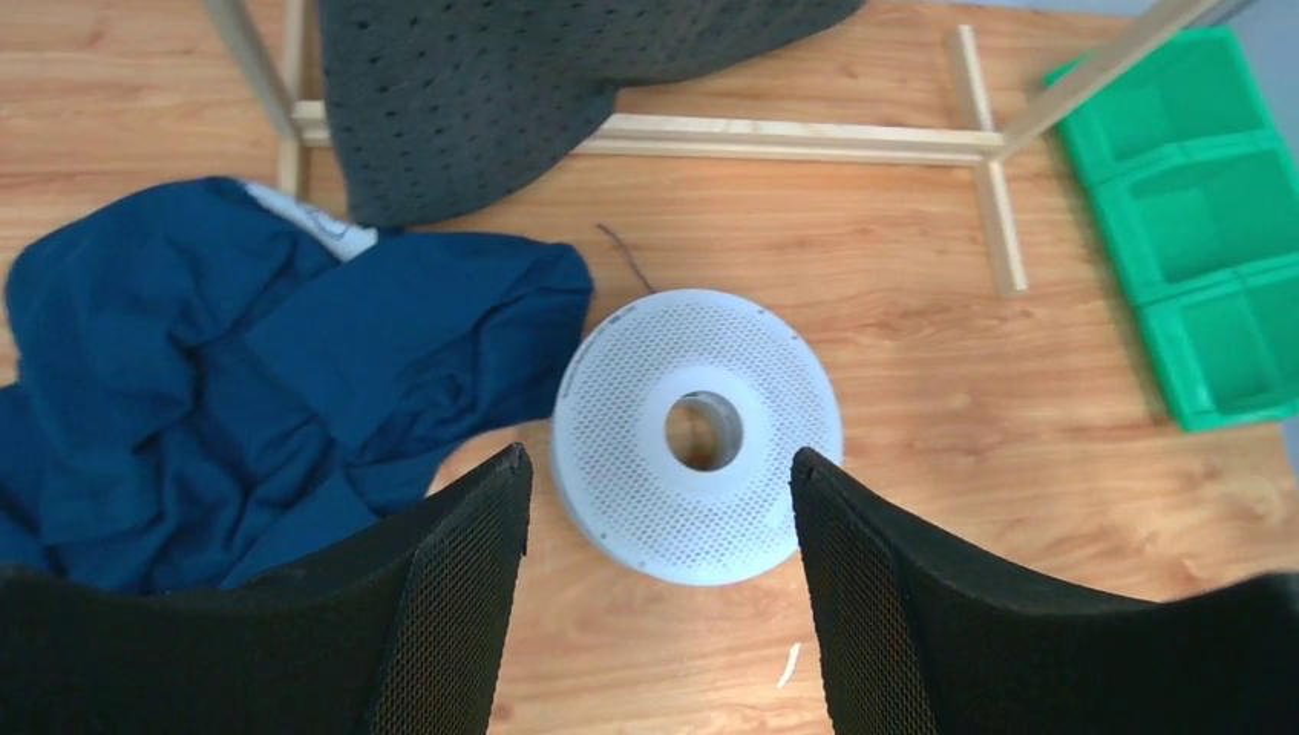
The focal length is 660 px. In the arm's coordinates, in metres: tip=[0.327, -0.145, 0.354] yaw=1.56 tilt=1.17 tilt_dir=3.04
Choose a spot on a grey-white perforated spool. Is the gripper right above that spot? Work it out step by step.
Grey-white perforated spool: at (696, 527)
Going straight down, the gripper lands at: (560, 529)
Offset right in the image ≈ 0.083 m
Offset up in the image ≈ 0.001 m
Image right, in the arm's axes = (cos(yaw), sin(yaw)) = (cos(1.56), sin(1.56)) = (0.011, 1.000)
Image up, in the arm's axes = (-sin(yaw), cos(yaw)) = (-1.000, 0.011)
Move = offset right × image right + offset up × image up = 0.083 × (0.011, 1.000) + 0.001 × (-1.000, 0.011) = (0.000, 0.083) m
Target = tip + move = (0.327, -0.145) + (0.000, 0.083) = (0.327, -0.062) m
Length of the move = √(0.000² + 0.083²) = 0.083 m
Lined up (within 0.02 m)? 0.083 ≥ 0.02, so no
